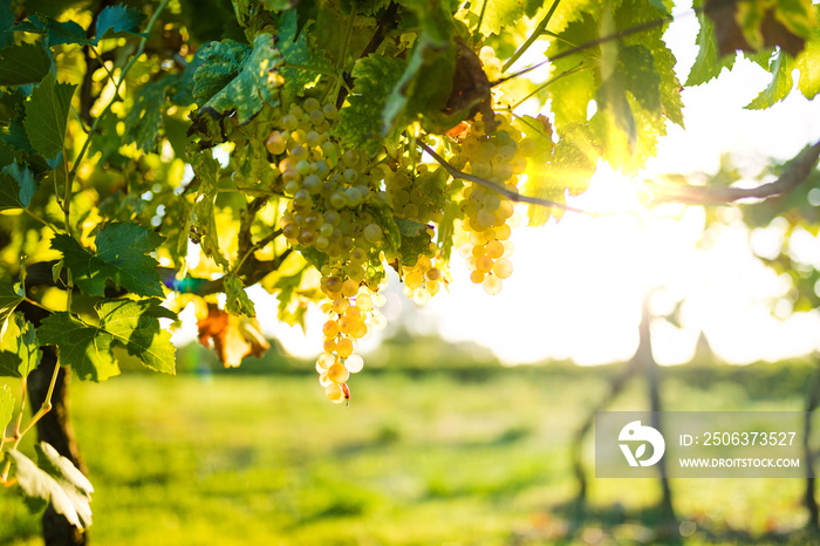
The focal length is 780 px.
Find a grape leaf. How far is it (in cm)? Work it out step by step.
Pixel: (110, 333)
Opposite edges: (40, 341), (170, 334)
Span in pixels = sqrt((170 - 40)^2 + (341 - 334)^2) = 130 px
True span ≈ 12.5 cm
Distance from the camera = focal length * true span / span in pixels = 780 * 12.5 / 130 = 75.0 cm
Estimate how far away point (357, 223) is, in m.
0.655
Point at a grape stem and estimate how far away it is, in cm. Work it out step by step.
Pixel: (499, 188)
Opposite edges: (417, 141), (600, 216)
Span in pixels = sqrt((600 - 417)^2 + (216 - 141)^2) = 198 px
True span ≈ 15.0 cm
Distance from the camera = focal length * true span / span in pixels = 780 * 15.0 / 198 = 59.1 cm
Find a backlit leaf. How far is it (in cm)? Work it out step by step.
Pixel: (114, 260)
Opposite edges: (52, 247), (157, 263)
Span in pixels = sqrt((157 - 52)^2 + (263 - 247)^2) = 106 px
True span ≈ 10.1 cm
Distance from the camera = focal length * true span / span in pixels = 780 * 10.1 / 106 = 74.3 cm
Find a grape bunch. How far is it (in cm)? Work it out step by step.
Pixel: (489, 200)
Opposite edges: (486, 292), (498, 114)
Span in pixels = sqrt((498 - 486)^2 + (292 - 114)^2) = 178 px
True span ≈ 15.4 cm
Distance from the camera = focal length * true span / span in pixels = 780 * 15.4 / 178 = 67.5 cm
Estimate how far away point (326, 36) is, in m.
0.740
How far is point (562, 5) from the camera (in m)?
0.732
